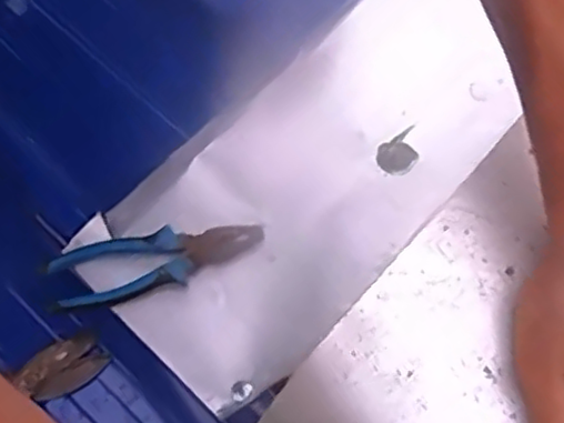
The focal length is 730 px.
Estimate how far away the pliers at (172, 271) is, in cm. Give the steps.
Edge pixels: (49, 272), (243, 225)
True size across the view: about 17.4 cm
Size in the image = sqrt((243 - 49)^2 + (272 - 225)^2) = 200 px
Distance = focal length * true size / size in the image = 730 * 17.4 / 200 = 63.5 cm
